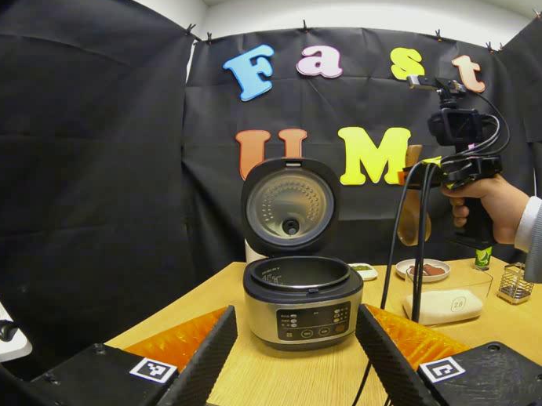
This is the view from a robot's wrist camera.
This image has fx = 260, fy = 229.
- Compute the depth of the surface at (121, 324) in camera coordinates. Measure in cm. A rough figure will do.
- 74cm
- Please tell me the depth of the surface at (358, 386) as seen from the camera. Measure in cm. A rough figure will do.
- 26cm
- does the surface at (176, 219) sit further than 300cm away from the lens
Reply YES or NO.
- NO
